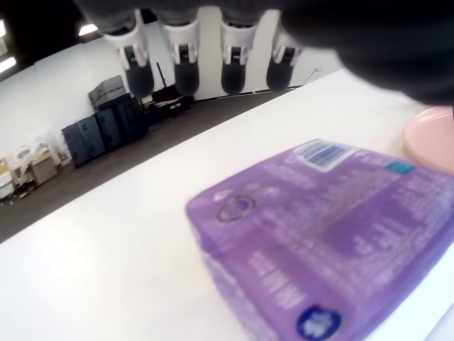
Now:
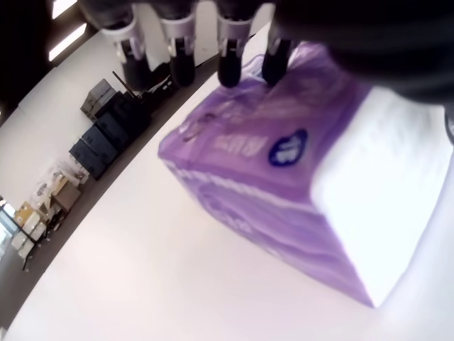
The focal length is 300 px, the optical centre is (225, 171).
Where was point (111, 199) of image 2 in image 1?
[73, 214]
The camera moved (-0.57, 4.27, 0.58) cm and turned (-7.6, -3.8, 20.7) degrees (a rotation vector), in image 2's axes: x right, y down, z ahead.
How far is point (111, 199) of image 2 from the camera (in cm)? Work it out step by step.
Match in image 1: (73, 214)
Lens distortion: too large to triangulate
Estimated depth ≈ 43.1 cm
